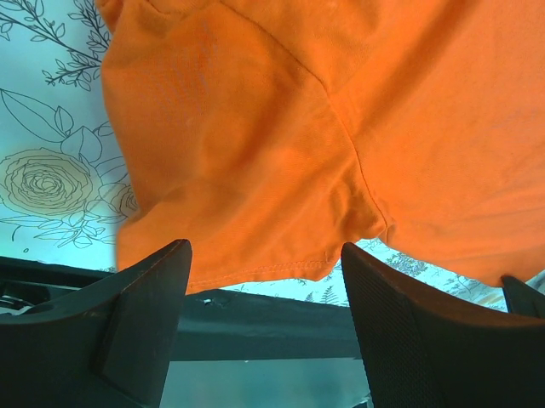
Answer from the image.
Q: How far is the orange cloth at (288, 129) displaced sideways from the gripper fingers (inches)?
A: Measured sideways from the fingers, the position of the orange cloth at (288, 129) is 0.4 in right.
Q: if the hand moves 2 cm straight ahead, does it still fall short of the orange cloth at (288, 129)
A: Yes
